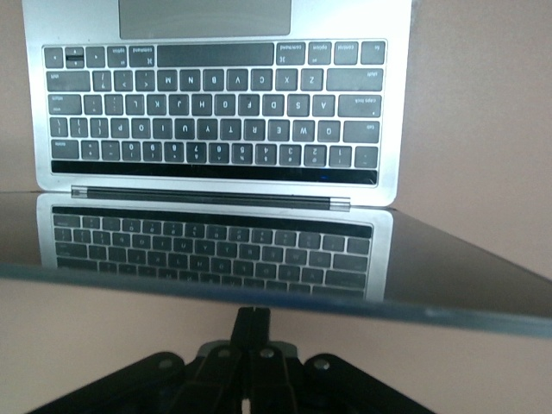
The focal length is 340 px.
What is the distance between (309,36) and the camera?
0.789 ft

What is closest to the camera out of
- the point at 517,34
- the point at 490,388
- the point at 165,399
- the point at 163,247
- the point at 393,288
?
the point at 165,399

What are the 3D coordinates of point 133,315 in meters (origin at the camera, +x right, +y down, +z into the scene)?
(-0.132, 0.097, 0.301)

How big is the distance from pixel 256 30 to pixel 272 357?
22.5cm

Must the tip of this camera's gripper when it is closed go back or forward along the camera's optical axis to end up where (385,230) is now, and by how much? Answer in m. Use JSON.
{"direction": "forward", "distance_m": 0.047}

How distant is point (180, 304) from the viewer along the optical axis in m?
0.293

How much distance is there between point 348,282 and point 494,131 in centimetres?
18.3

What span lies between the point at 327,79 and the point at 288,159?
6.4 centimetres

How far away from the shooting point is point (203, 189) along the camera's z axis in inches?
10.61

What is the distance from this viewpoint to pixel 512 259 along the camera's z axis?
250mm

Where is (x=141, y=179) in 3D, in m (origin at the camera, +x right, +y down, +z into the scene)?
(-0.113, -0.024, 0.276)

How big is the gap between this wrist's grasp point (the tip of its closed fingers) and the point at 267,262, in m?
0.033

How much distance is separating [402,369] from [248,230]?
0.181 meters

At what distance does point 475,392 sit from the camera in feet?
0.881

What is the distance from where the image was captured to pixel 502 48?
0.232 m

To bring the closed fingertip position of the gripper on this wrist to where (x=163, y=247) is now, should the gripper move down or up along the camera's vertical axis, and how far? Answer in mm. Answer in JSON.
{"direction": "up", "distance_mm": 38}

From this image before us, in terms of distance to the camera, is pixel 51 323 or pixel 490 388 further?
pixel 51 323

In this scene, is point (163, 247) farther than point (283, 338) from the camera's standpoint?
No

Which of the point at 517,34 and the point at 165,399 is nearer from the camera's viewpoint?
the point at 165,399

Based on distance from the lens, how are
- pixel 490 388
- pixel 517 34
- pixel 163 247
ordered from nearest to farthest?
pixel 163 247
pixel 517 34
pixel 490 388

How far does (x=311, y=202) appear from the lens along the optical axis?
0.258 m

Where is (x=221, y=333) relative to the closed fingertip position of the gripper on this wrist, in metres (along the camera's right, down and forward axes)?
(-0.039, 0.050, 0.128)

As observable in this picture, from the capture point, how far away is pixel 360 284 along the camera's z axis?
0.449ft

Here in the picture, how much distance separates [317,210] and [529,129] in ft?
0.529

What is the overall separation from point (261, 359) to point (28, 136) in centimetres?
30.1

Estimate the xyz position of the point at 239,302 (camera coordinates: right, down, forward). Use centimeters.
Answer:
(-1.6, 3.8, 13.4)

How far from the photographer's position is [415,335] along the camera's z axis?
269 millimetres
